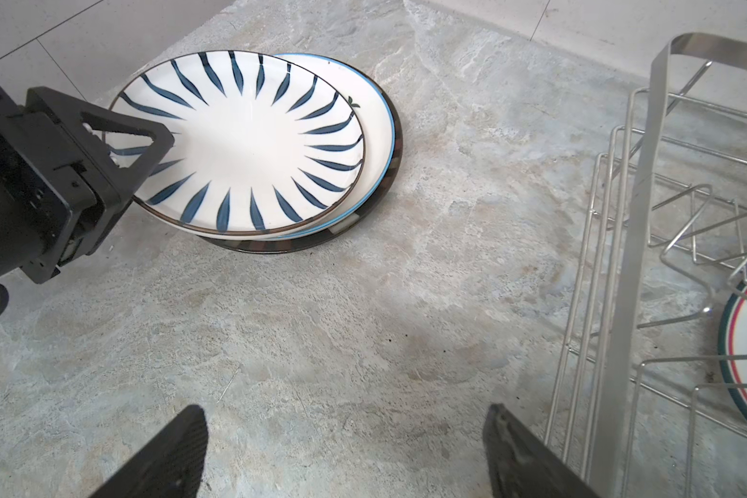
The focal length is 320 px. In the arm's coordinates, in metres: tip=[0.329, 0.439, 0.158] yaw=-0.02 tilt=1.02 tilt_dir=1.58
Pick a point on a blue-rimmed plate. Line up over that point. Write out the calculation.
Blue-rimmed plate: at (378, 142)
Where the gripper would land: (342, 439)
Error right in the picture: about 0.037 m
Error up in the picture: about 0.212 m
Picture right, in the arm's axes = (cos(yaw), sin(yaw)) = (cos(-0.02), sin(-0.02)) = (1.000, -0.020)
Picture up, in the arm's axes = (-sin(yaw), cos(yaw)) = (0.020, 1.000)
Move = error right * picture right + error up * picture up = 0.037 * (1.000, -0.020) + 0.212 * (0.020, 1.000) = (0.041, 0.211) m
Target = tip + move = (0.329, 0.439) + (0.041, 0.211) = (0.370, 0.650) m
Distance to move = sqrt(0.041^2 + 0.211^2) = 0.215 m
Already lined up (within 0.02 m)? 0.215 >= 0.02, so no
